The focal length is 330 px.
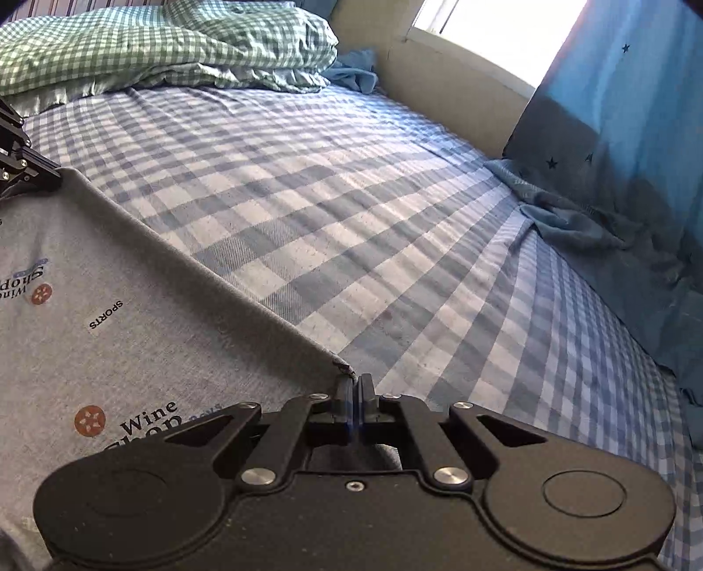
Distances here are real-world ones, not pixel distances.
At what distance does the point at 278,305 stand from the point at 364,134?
45.0cm

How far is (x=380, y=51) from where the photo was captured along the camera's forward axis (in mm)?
891

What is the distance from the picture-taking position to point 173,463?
0.056 metres

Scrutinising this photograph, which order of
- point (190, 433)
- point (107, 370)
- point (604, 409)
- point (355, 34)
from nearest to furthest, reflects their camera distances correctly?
point (190, 433)
point (107, 370)
point (604, 409)
point (355, 34)

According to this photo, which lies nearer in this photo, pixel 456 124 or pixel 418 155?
pixel 418 155

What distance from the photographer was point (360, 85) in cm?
84.5

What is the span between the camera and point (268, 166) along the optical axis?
34.0cm

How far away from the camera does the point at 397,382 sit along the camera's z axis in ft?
0.698

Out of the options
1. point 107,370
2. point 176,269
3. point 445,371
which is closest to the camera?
point 107,370

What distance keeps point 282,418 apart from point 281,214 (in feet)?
0.789

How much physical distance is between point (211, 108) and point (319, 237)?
1.133 ft

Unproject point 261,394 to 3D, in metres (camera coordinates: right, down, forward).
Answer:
(-0.044, 0.043, 0.145)

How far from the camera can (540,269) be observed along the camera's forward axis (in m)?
0.441

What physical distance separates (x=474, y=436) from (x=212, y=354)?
0.133 metres

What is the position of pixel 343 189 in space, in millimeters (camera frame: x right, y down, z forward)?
(-14, -129, 361)

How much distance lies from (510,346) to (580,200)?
31.45 inches

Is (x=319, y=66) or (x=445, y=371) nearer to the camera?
(x=445, y=371)

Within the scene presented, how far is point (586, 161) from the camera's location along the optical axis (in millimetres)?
734

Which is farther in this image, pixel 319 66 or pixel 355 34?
pixel 355 34

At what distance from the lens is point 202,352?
15.6 cm

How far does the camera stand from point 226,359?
156 millimetres

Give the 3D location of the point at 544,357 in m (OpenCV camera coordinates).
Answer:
(0.195, 0.056, 0.296)

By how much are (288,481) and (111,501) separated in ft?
0.120
